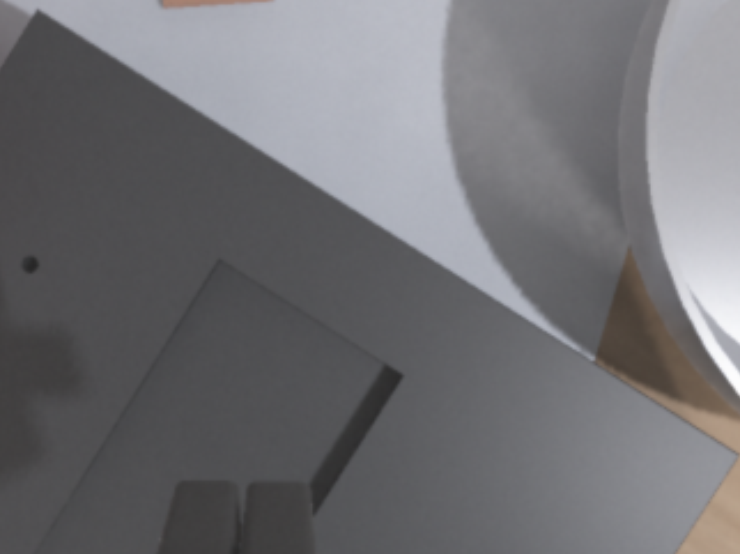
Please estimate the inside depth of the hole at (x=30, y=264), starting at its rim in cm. 0.5 cm.
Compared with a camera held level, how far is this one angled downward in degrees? 88°.
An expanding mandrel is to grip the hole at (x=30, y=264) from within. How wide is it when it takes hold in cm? 0.4 cm.
